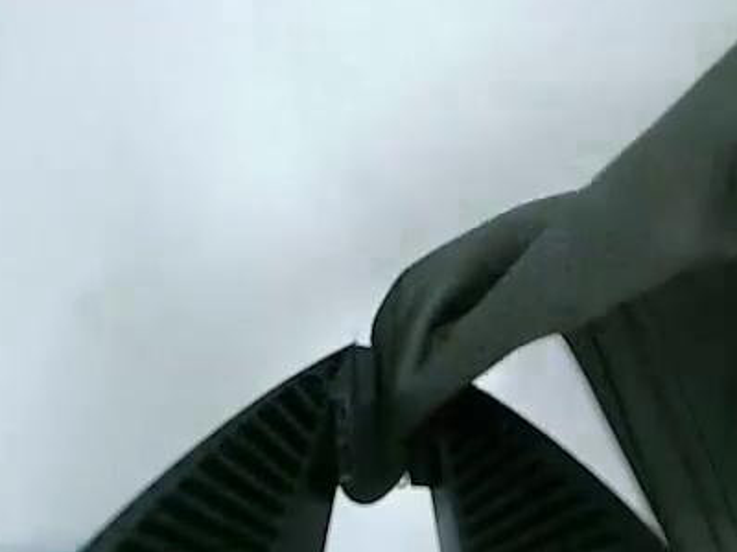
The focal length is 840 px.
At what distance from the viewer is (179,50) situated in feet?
0.91

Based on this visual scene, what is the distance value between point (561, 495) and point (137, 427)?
21.9cm

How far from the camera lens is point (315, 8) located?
259 millimetres

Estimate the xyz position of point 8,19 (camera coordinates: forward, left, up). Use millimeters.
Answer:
(301, 127, 91)

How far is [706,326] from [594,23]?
89 millimetres

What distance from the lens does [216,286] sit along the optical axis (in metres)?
0.28

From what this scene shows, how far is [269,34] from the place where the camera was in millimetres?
265

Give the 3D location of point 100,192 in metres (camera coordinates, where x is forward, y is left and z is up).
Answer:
(0.290, 0.091, 0.029)

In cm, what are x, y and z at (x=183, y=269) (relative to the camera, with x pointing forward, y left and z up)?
(28.1, 6.1, 0.2)

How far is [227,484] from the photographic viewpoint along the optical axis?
10.0cm

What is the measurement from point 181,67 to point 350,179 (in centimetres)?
7.1

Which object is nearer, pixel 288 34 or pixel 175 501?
pixel 175 501

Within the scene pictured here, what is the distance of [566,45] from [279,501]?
17.4 centimetres

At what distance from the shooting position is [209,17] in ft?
0.90

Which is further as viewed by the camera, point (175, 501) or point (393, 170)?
point (393, 170)

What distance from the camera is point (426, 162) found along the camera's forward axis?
9.84 inches

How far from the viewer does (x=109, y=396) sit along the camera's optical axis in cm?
29.3

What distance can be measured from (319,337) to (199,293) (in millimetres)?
44

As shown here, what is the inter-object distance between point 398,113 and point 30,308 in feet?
0.49

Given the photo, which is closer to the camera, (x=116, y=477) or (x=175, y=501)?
(x=175, y=501)

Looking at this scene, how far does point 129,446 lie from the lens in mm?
291
